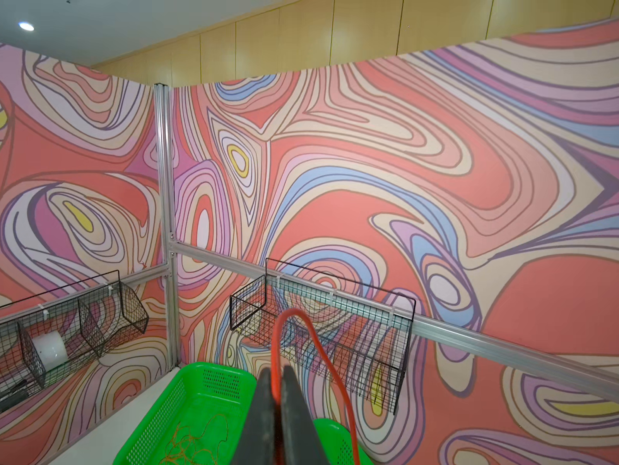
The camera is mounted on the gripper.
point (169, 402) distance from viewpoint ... 73.0 cm
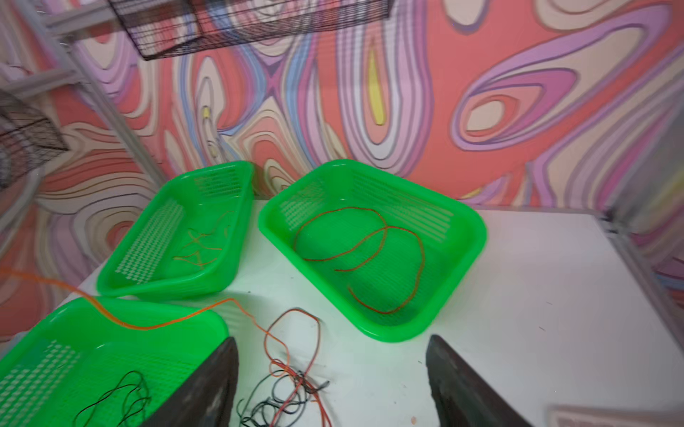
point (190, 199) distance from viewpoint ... 70.7 cm
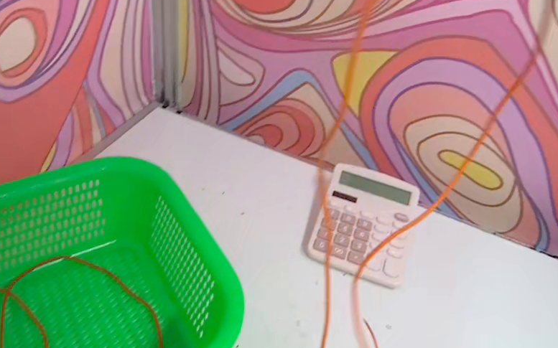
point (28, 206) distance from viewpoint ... 50.3 cm
